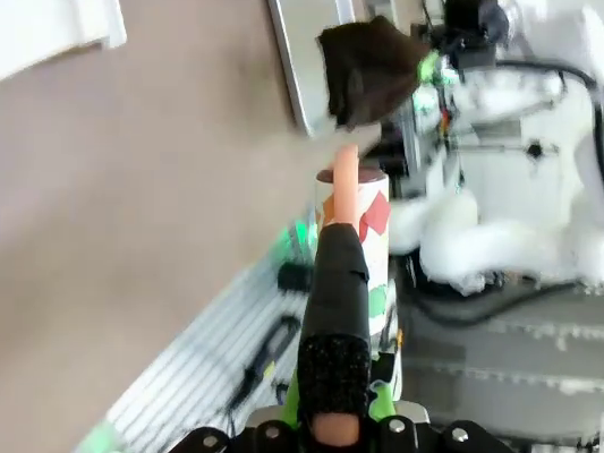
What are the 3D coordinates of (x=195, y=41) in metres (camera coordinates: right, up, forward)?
(-0.130, 0.228, 0.461)

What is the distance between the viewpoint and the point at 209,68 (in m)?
0.489

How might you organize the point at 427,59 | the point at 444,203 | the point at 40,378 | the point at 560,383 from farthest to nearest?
the point at 560,383
the point at 444,203
the point at 427,59
the point at 40,378

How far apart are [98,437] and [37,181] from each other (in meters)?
0.403

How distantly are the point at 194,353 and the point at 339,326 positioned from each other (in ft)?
2.139

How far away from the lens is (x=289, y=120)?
0.661 meters

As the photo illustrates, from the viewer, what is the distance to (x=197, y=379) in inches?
27.55

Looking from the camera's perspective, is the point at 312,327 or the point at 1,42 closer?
the point at 312,327

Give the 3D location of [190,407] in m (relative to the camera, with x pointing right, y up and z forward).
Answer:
(-0.203, -0.326, 0.680)

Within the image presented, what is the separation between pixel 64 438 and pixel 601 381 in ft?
12.716

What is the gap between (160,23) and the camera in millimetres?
409

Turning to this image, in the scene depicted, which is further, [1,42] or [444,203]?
[444,203]

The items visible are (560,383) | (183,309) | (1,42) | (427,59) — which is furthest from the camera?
(560,383)

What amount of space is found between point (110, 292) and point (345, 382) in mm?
353

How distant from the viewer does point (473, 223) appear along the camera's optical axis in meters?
0.865

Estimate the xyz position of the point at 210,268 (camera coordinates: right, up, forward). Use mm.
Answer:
(-118, -54, 518)

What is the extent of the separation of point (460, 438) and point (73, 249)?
1.185 ft

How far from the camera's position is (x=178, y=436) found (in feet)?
2.124

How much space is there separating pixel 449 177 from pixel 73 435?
8.494 feet

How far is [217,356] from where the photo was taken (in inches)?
29.30

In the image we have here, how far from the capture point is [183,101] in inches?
17.91

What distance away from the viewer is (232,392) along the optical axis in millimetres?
787

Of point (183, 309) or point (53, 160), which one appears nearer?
point (53, 160)
